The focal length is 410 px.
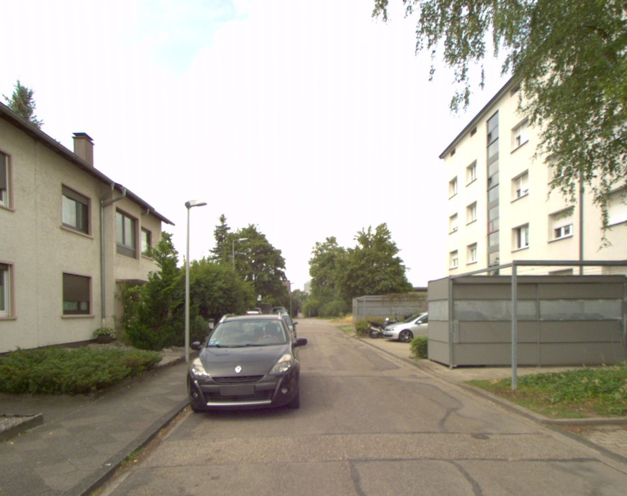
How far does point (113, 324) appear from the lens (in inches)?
577

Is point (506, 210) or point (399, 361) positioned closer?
point (399, 361)

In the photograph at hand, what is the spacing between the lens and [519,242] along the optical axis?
23.2m

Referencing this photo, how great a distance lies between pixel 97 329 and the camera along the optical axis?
46.8 feet

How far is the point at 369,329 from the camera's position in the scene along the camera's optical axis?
888 inches

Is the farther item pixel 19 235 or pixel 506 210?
pixel 506 210

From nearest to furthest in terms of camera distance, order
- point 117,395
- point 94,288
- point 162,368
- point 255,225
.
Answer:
point 117,395
point 162,368
point 94,288
point 255,225

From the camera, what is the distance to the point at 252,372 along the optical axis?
539 centimetres

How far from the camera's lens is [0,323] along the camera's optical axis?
959 centimetres

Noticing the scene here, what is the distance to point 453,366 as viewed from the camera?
31.7 ft

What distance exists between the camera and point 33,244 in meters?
11.2

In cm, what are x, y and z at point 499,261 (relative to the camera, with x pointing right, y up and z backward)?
(1200, -99, -2644)

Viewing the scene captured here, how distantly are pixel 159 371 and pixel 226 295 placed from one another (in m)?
16.0

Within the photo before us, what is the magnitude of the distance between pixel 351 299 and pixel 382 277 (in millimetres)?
2797

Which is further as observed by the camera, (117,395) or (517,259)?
(517,259)

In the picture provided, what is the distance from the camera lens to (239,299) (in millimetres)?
25698

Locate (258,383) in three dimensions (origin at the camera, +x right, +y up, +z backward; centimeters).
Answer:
(-76, -189, -540)

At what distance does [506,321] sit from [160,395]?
26.8 ft

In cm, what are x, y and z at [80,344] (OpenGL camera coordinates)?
(-774, -321, -1301)

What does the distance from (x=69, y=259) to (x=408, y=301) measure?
19154mm

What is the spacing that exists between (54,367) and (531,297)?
34.7 feet

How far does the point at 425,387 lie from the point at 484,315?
2.64m

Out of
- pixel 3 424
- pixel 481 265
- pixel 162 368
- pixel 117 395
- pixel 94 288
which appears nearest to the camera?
pixel 3 424
